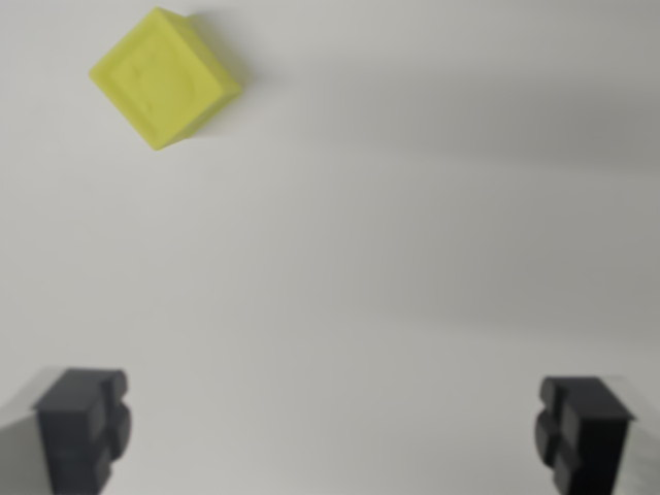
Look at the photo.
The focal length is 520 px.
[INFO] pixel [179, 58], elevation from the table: 50 mm
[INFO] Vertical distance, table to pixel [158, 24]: 51 mm
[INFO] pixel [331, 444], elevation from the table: 0 mm
